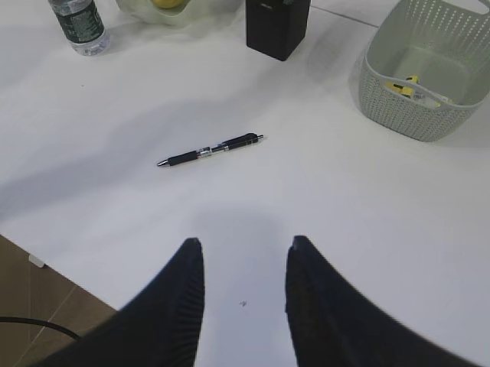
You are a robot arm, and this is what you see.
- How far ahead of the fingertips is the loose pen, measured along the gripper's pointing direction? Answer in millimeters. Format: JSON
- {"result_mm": 370}
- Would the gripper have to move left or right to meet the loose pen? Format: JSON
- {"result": "left"}
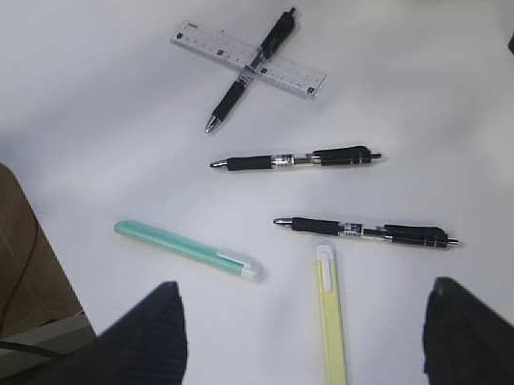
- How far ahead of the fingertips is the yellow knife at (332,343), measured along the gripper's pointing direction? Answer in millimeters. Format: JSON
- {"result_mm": 175}
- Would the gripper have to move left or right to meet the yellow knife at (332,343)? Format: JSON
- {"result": "right"}
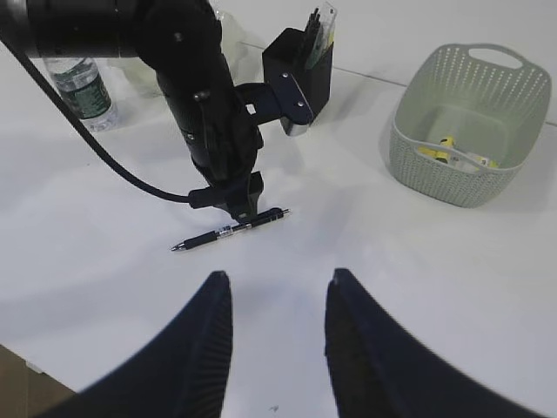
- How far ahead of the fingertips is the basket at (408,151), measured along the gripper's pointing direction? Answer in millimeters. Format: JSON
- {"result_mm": 360}
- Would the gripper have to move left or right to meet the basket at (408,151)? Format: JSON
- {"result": "right"}
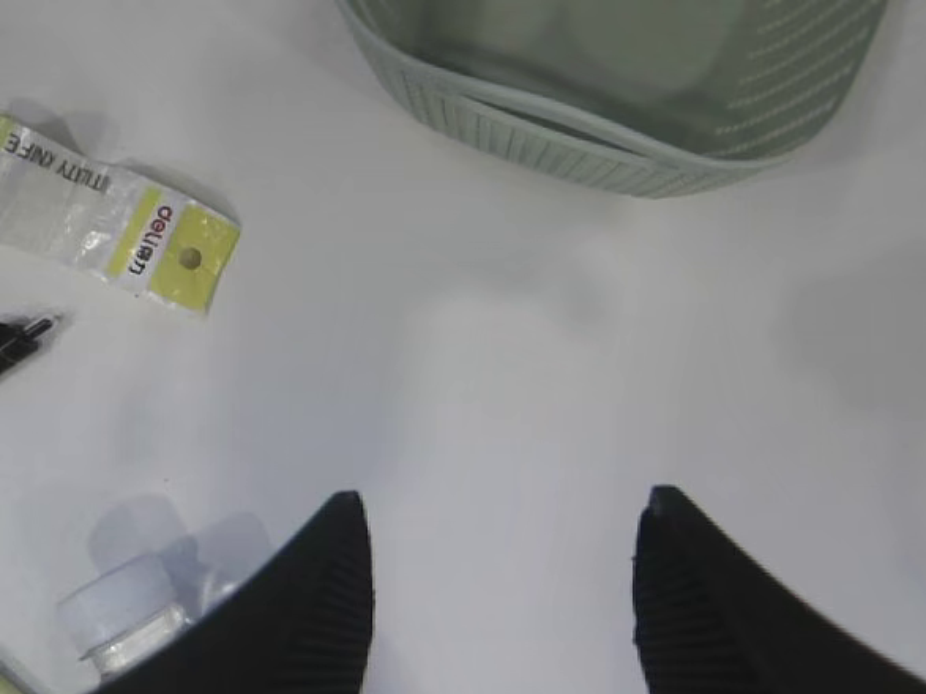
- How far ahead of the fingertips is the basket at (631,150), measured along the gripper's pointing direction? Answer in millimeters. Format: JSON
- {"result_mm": 105}
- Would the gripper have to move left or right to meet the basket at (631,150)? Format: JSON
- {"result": "right"}
